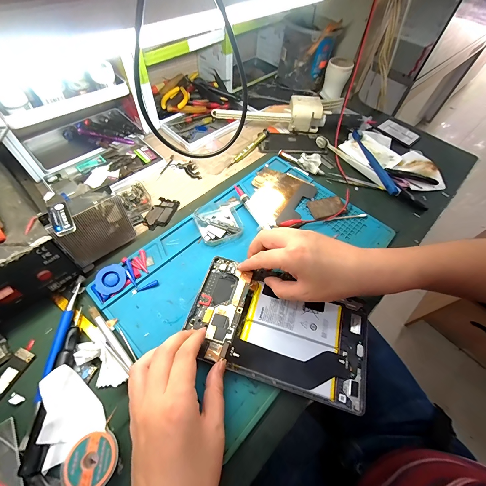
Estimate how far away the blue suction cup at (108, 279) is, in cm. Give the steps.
Endpoints: (94, 280), (126, 280)
Physical size ≈ 4.1 cm
Apparent size = 126 - 94 = 32 px
Focal length ≈ 250 px
Distance = focal length · physical size / apparent size = 250 · 4.1 / 32 = 32.0 cm
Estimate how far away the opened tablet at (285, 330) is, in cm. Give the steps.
Endpoints: (192, 304), (366, 363)
Physical size ≈ 21.8 cm
Apparent size = √((366 - 192)² + (363 - 304)²) = 184 px
Distance = focal length · physical size / apparent size = 250 · 21.8 / 184 = 29.6 cm
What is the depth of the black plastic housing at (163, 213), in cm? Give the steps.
Endpoints: (170, 200), (149, 229)
Physical size ≈ 5.7 cm
Apparent size = √((170 - 149)² + (229 - 200)²) = 36 px
Distance = focal length · physical size / apparent size = 250 · 5.7 / 36 = 39.6 cm
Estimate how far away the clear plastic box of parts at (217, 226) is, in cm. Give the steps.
Endpoints: (209, 203), (225, 240)
Physical size ≈ 6.0 cm
Apparent size = √((225 - 209)² + (240 - 203)²) = 40 px
Distance = focal length · physical size / apparent size = 250 · 6.0 / 40 = 37.5 cm
